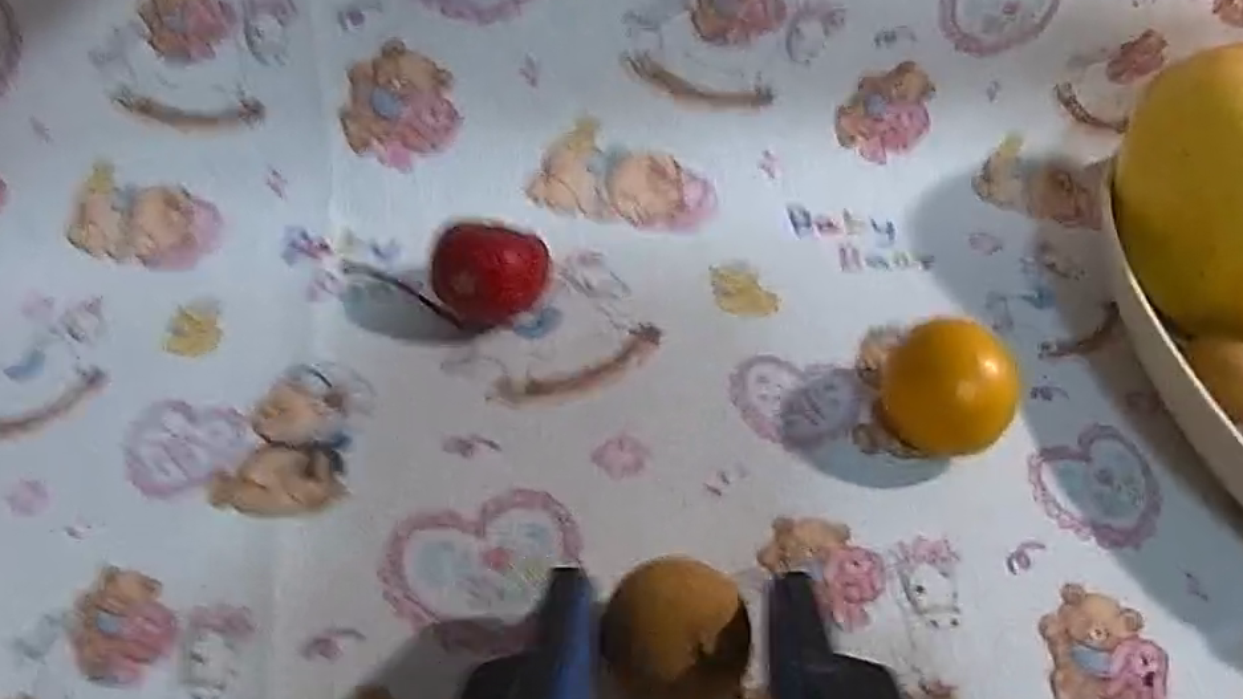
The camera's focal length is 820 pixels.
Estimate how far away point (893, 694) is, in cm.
9.0
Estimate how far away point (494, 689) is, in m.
0.093
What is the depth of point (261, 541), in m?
0.137
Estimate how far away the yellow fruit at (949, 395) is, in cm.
16.2
